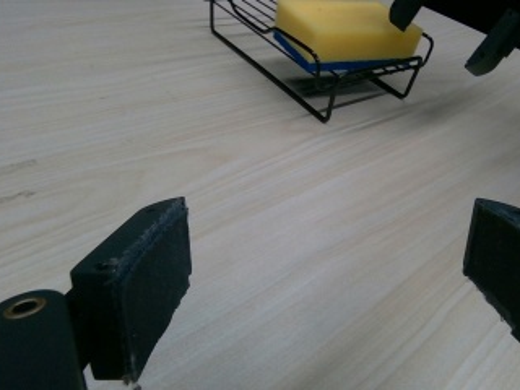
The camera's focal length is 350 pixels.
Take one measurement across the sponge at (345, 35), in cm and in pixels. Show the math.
True span ≈ 12.6 cm
Edges: (275, 35), (420, 35)
Apparent span = 420 − 275 = 145 px
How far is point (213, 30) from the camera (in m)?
0.380
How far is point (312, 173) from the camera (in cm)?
24.7
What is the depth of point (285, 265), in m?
0.189
